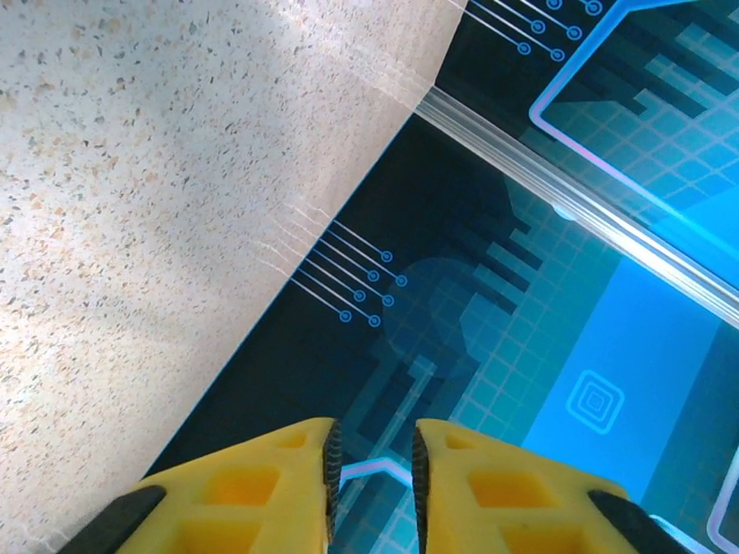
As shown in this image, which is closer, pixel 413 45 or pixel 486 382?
pixel 413 45

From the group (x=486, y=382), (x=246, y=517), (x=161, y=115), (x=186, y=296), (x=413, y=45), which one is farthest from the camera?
(x=486, y=382)

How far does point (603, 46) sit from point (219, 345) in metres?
0.54

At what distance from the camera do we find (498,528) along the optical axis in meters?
0.06

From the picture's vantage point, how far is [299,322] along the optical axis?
65.2 centimetres

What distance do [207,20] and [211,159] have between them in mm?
73

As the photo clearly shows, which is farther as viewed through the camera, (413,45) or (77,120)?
(413,45)

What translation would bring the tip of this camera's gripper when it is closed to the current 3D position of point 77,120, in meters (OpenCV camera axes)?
(-0.085, -0.079, 0.034)

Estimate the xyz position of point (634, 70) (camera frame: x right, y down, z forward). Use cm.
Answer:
(30.7, -23.8, 51.5)

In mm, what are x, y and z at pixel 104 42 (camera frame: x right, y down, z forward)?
(-71, -63, 120)

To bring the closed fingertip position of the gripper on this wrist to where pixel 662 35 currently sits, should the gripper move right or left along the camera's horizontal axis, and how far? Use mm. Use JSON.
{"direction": "right", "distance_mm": 306}

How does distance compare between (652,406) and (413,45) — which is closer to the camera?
(413,45)

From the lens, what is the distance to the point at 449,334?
2.219ft

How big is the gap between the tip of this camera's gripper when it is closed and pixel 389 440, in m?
0.57

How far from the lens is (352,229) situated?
2.275 ft

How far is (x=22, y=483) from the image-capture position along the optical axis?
0.24 m

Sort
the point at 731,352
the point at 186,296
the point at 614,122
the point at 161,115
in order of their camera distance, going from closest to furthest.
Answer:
the point at 161,115 < the point at 186,296 < the point at 614,122 < the point at 731,352

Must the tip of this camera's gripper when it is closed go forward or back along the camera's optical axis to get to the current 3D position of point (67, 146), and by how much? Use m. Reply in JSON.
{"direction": "forward", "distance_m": 0.037}

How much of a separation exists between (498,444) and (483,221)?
0.68 m

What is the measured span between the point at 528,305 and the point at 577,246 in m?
0.14

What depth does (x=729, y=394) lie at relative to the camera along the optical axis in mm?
697

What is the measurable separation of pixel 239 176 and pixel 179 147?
71 millimetres

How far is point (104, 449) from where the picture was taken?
1.096ft

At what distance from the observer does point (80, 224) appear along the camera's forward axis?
0.513 ft

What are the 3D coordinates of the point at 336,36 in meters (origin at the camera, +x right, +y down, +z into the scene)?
(-0.019, -0.136, 0.254)

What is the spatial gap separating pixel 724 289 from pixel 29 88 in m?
0.88

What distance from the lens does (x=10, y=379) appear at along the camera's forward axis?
0.17m
